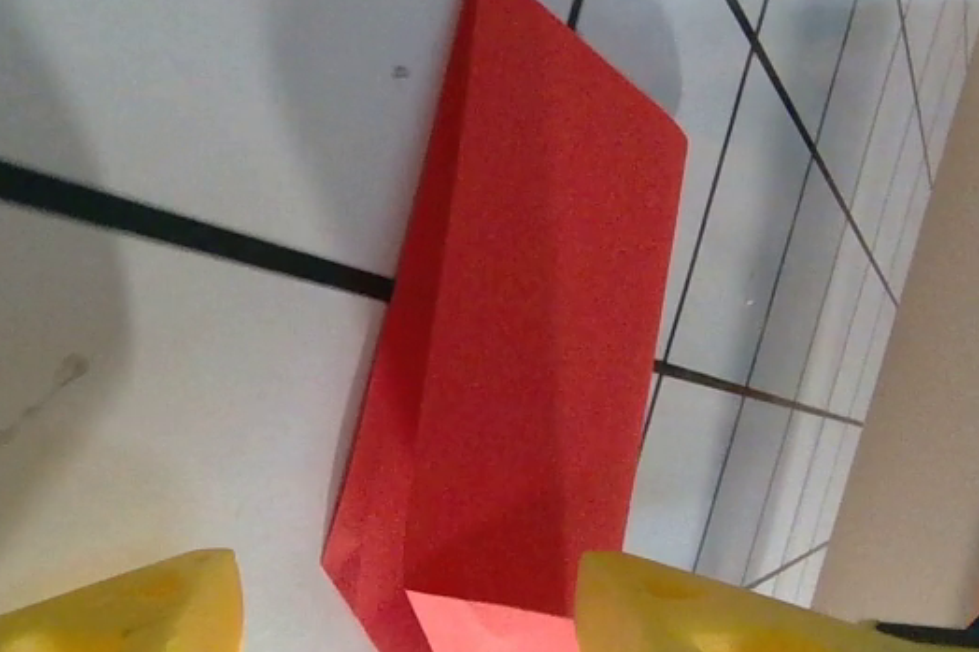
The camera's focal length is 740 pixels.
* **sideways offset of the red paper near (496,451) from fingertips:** right 17 mm
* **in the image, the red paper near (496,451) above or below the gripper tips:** above
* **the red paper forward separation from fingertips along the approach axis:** 40 mm
